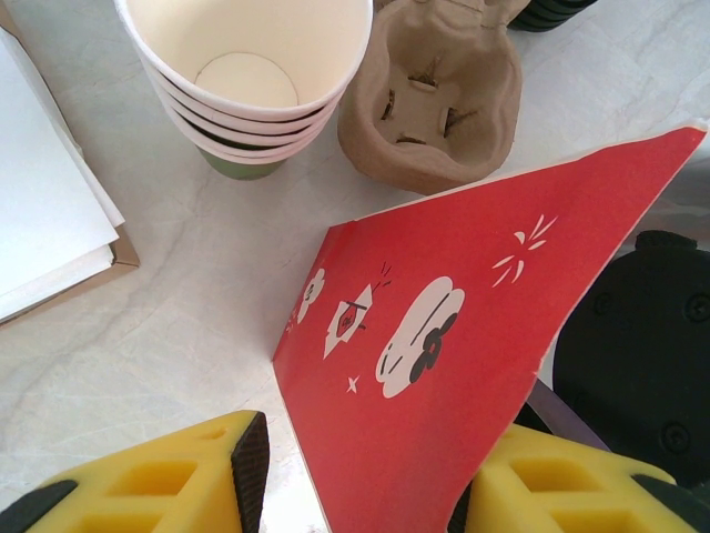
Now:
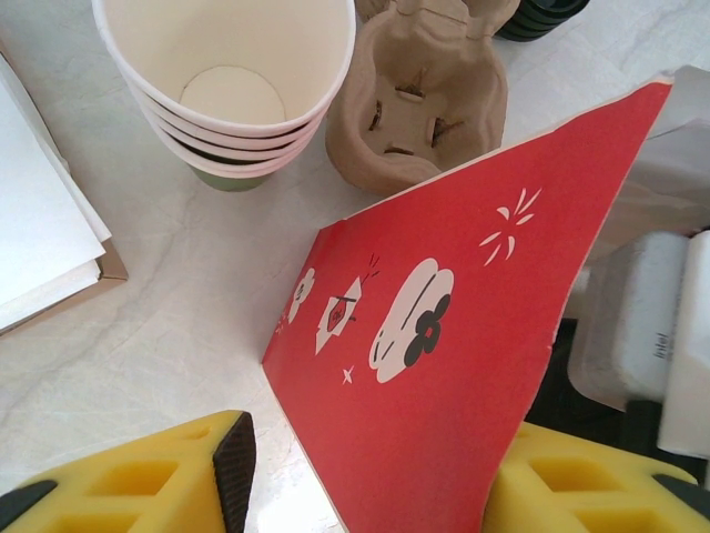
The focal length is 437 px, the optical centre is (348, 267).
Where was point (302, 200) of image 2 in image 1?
[313, 189]
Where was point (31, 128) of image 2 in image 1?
[47, 113]
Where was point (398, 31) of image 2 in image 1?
[412, 19]
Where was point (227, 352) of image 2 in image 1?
[237, 340]
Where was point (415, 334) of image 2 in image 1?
moved
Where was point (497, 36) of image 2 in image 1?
[512, 25]
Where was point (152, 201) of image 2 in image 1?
[164, 188]
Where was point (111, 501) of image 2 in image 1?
on the gripper
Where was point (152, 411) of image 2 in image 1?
[162, 396]
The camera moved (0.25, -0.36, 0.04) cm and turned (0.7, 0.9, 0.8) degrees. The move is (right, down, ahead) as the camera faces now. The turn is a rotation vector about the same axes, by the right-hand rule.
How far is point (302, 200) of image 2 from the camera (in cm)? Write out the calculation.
Match in image 1: (313, 189)
Lens distortion: small
Without the rotation = (313, 189) rotated by (-0.7, -0.9, -0.8) degrees = (305, 195)
Disparity in y = 195 − 200 = -5 px, too small to triangulate
Depth ≈ 32.7 cm
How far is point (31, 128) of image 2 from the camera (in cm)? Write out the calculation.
Match in image 1: (47, 113)
Lens distortion: small
Without the rotation = (47, 113) rotated by (-0.7, -0.9, -0.8) degrees = (36, 122)
Disparity in y = 122 − 128 = -6 px, too small to triangulate
Depth ≈ 22.8 cm
